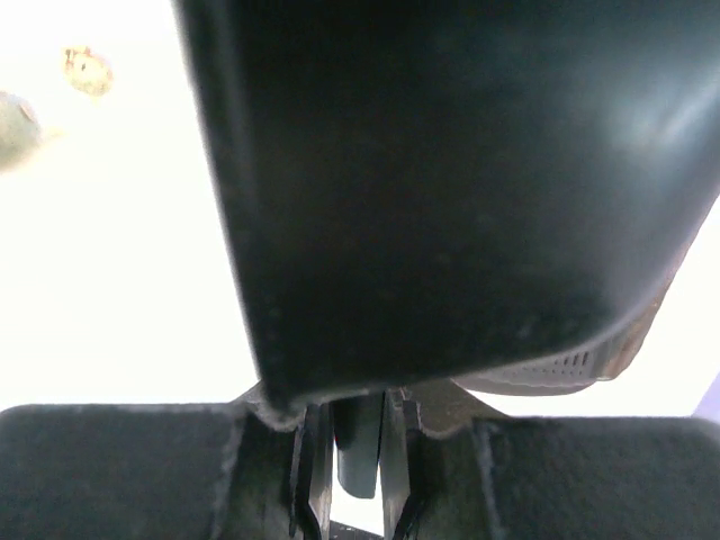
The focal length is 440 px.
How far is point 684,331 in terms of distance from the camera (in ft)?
1.68

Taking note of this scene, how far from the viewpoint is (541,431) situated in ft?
0.11

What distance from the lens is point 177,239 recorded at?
267 millimetres

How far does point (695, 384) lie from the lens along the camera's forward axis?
550 mm

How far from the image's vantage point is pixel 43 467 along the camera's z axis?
0.03 m

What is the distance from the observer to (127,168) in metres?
0.25

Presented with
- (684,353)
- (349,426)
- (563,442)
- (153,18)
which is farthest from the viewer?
(684,353)

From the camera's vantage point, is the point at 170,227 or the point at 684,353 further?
the point at 684,353

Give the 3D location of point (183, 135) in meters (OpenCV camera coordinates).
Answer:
(-0.105, -0.078, 0.254)

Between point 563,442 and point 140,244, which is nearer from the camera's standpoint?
point 563,442

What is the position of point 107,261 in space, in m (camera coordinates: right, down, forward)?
(-0.149, -0.005, 0.254)

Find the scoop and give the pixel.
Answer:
[450, 180]

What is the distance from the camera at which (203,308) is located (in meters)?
0.28

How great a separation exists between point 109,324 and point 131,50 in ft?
0.51

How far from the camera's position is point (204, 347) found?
290mm

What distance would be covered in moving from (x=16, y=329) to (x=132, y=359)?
62 mm

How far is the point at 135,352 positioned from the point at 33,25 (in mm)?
183

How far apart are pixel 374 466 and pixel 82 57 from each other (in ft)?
0.81
